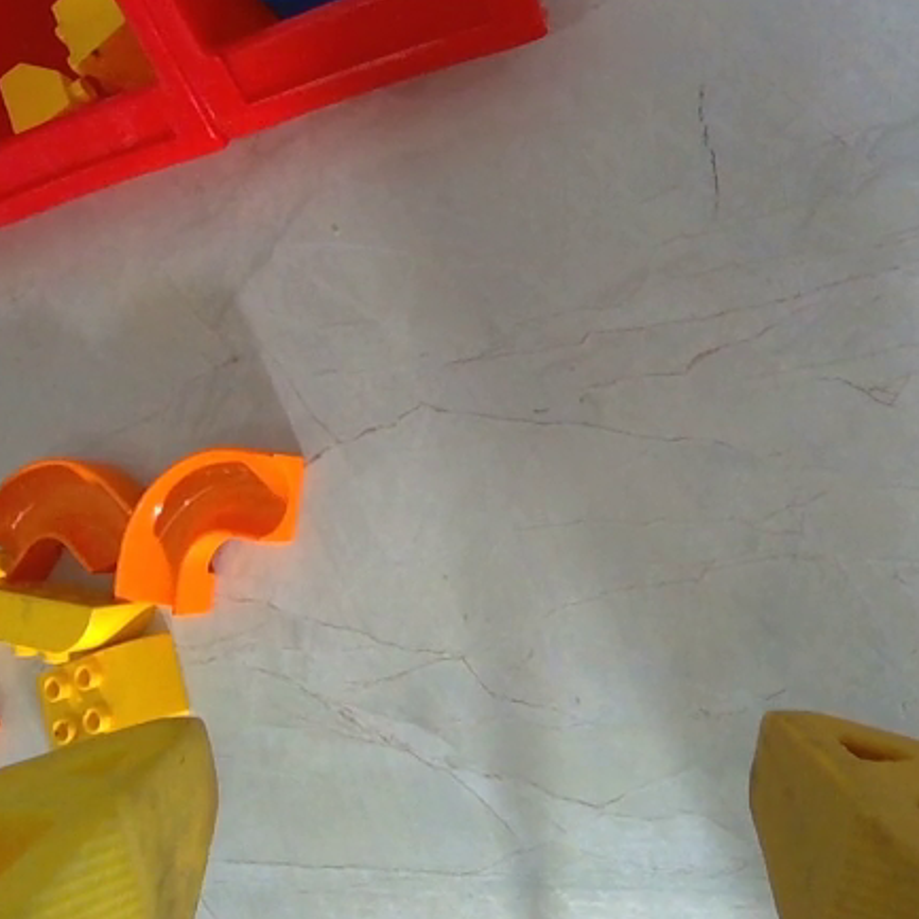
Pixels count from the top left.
### In a vertically flipped version of this photo, is the yellow lego located at column 122, row 686 on the right or left?
Left

### Which side of the frame, left or right, holds the yellow lego located at column 122, row 686?
Left

